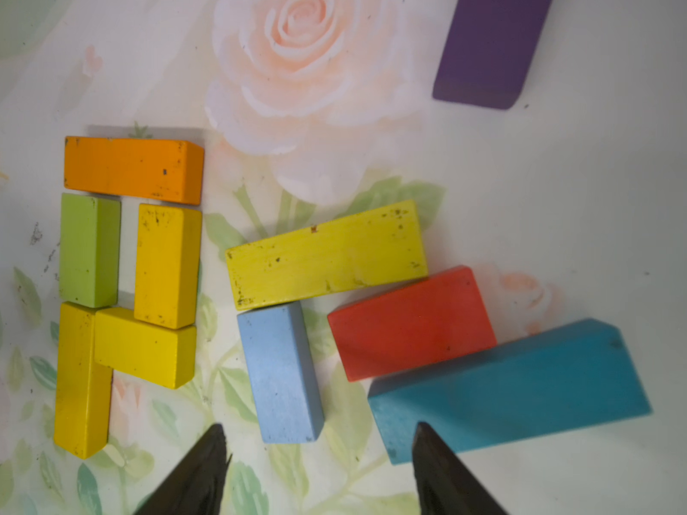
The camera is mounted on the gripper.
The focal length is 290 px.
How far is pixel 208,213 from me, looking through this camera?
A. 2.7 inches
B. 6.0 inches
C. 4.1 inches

B

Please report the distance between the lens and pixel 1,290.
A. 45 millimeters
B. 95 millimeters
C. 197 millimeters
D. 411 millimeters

C

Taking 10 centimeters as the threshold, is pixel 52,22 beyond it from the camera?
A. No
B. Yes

B

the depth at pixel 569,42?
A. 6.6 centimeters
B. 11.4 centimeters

B

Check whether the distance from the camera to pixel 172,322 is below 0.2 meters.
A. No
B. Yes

B

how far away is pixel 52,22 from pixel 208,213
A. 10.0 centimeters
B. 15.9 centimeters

B

